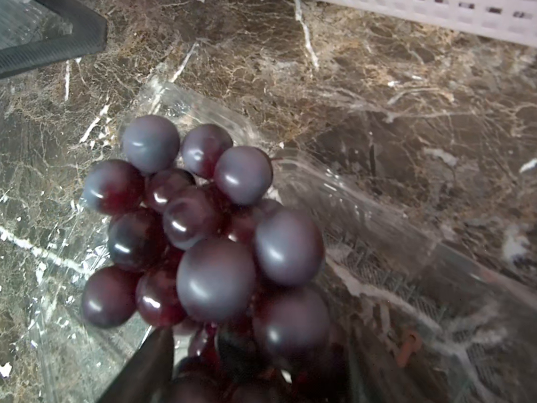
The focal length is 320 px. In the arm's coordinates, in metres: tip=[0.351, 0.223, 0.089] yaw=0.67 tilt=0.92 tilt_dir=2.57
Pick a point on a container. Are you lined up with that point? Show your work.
Container: at (514, 366)
Going straight down, the gripper lands at: (259, 342)
Error right in the image ≈ 0.080 m
Error up in the image ≈ -0.011 m
Image right, in the arm's axes = (cos(yaw), sin(yaw)) = (cos(0.67), sin(0.67)) = (0.784, 0.621)
Image up, in the arm's axes = (-sin(yaw), cos(yaw)) = (-0.621, 0.784)
Move = error right × image right + error up × image up = 0.080 × (0.784, 0.621) + (-0.011) × (-0.621, 0.784) = (0.070, 0.041) m
Target = tip + move = (0.351, 0.223) + (0.070, 0.041) = (0.421, 0.264) m
Length of the move = √(0.070² + 0.041²) = 0.081 m
Lined up (within 0.02 m)? 0.081 ≥ 0.02, so no
